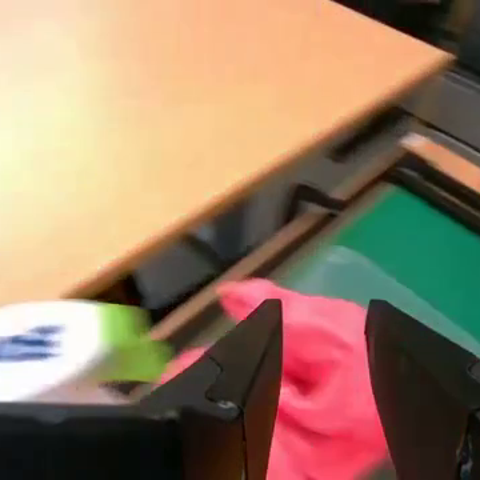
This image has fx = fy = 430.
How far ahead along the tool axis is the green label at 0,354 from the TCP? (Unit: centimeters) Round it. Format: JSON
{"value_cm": 3}
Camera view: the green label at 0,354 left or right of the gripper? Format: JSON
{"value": "left"}
